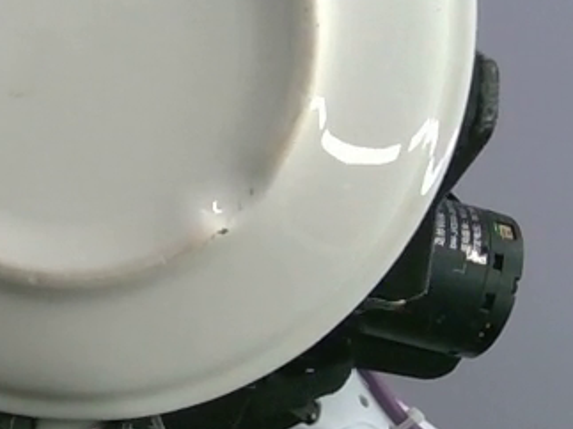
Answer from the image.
How far into the scene is point (435, 156), counting from the camera in centimetres? approximately 11.1 cm
Checking: how far is point (252, 288) from my camera right now in centimetres? approximately 10.1 cm
What's the depth to point (396, 413) in centimetres? approximately 37.9 cm
What's the distance from my viewpoint to point (364, 96) in centimetres? approximately 10.3 cm
How far away does point (259, 126) sit from the point where this was shot in centimetres? approximately 9.6 cm
